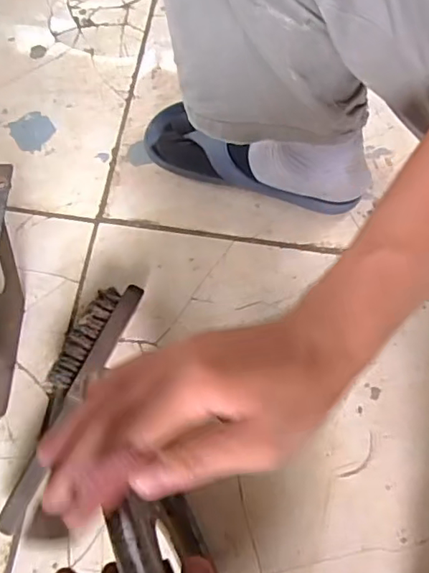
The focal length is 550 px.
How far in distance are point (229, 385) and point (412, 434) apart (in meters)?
0.371

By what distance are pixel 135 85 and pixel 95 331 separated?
0.313 m

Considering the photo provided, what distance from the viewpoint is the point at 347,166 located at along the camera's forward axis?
1.735 feet

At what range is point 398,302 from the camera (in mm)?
300

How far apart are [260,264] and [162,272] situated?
0.109 metres

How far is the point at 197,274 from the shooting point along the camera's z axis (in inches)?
24.35

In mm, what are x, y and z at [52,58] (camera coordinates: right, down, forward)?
(-210, -295, 681)

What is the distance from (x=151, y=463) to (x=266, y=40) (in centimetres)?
26.5

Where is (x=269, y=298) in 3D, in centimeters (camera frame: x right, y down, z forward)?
(6.0, 0.9, 60.8)

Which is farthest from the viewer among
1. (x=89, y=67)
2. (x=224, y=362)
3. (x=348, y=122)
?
(x=89, y=67)

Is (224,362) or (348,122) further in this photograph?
(348,122)

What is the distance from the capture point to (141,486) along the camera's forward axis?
27.2cm

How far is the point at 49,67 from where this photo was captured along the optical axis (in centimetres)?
67.8

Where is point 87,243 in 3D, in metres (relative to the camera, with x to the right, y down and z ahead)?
(-0.142, -0.051, 0.625)

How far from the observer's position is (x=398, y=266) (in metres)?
0.296

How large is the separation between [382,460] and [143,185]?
383mm

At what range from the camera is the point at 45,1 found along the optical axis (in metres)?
0.696

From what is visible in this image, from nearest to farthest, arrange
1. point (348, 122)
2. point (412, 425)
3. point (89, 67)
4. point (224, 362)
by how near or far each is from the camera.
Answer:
point (224, 362), point (348, 122), point (412, 425), point (89, 67)

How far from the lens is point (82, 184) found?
2.107 ft

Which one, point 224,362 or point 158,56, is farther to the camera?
point 158,56

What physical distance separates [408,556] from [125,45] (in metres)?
0.642

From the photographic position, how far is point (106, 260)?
24.48 inches

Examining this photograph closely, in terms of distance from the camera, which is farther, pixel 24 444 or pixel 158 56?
pixel 158 56
